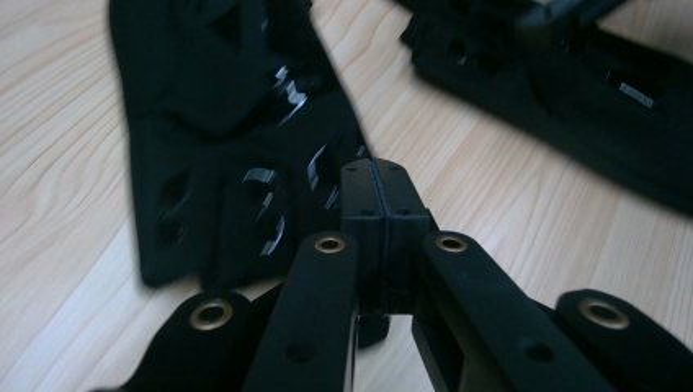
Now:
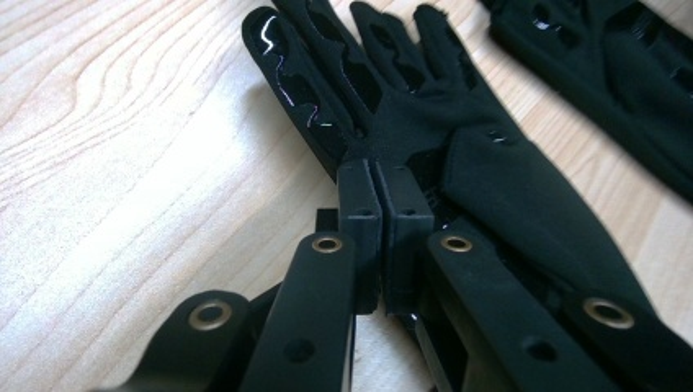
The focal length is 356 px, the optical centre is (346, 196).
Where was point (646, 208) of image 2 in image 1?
[602, 214]
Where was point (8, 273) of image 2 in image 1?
out of view
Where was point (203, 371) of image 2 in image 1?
on the gripper
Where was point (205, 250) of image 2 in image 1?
[151, 326]
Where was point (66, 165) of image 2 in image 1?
[24, 267]
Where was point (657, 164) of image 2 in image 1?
[606, 167]
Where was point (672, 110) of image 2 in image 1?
[609, 112]
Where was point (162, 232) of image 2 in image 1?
[111, 315]
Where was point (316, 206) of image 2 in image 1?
hidden
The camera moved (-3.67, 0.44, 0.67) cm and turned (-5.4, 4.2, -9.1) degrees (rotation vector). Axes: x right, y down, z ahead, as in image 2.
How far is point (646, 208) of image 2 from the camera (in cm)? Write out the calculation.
Same point in image 1: (602, 214)
Lens distortion: small
Corrected for the turn = (602, 214) rotated by (5.4, -4.2, 9.1) degrees = (560, 217)
Disparity in x = 560 - 646 = -86 px
Pixels from centre = 560 - 346 = 214 px
Depth = (focal length · move right - pixels from centre · move ahead) / disparity = (356 · (-3.67) - 214 · 0.67) / (-86) = (-1306.52 - 143.38) / (-86) = -1449.9 / (-86) = 16.9 cm
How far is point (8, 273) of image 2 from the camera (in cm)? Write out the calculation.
Same point in image 1: out of view, so can't triangulate
Depth ≈ 9.8 cm
